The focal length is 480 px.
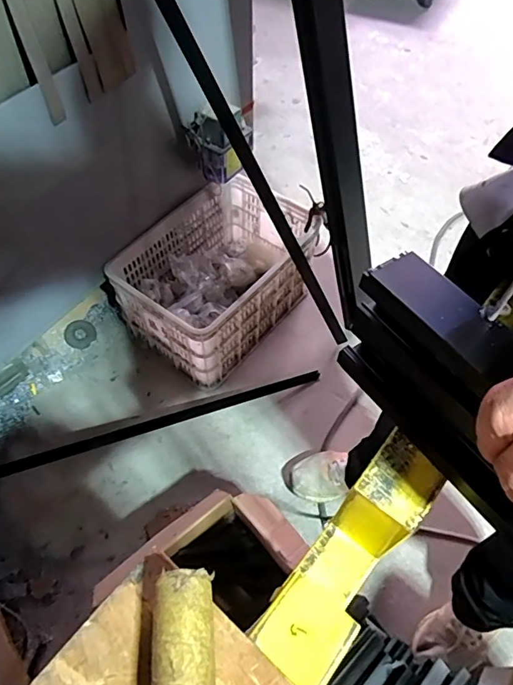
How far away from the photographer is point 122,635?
9.81 inches

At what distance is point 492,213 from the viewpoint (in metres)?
0.418

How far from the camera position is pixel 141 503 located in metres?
1.201

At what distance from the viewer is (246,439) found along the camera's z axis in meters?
1.270

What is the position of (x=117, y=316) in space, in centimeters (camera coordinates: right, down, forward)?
(-43.7, -8.1, 151.3)

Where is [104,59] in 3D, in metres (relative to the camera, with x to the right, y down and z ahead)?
(-0.302, -0.561, 0.947)

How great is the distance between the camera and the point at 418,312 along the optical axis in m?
0.261

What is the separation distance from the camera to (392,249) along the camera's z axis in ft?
5.492

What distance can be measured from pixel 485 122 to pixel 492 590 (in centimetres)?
188.8

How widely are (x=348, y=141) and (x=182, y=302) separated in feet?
1.986

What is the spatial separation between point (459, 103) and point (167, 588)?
8.035 feet

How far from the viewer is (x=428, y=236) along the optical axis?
5.559 ft

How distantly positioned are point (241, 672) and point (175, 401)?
1.110 m

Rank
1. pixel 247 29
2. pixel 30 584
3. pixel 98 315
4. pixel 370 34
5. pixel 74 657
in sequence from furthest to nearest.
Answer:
pixel 370 34 > pixel 98 315 > pixel 247 29 > pixel 30 584 > pixel 74 657

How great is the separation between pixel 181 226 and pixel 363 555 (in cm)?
116.9

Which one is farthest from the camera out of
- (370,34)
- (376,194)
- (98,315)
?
(370,34)

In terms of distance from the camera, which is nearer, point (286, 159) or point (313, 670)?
point (313, 670)

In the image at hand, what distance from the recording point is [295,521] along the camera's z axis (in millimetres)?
1169

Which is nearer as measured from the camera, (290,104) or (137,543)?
(137,543)

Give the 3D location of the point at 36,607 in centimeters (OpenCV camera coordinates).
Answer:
(-48.5, 58.3, 107.3)

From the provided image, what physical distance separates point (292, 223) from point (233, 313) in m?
0.380

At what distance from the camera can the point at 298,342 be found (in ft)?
4.628

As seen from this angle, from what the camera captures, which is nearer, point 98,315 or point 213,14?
point 213,14
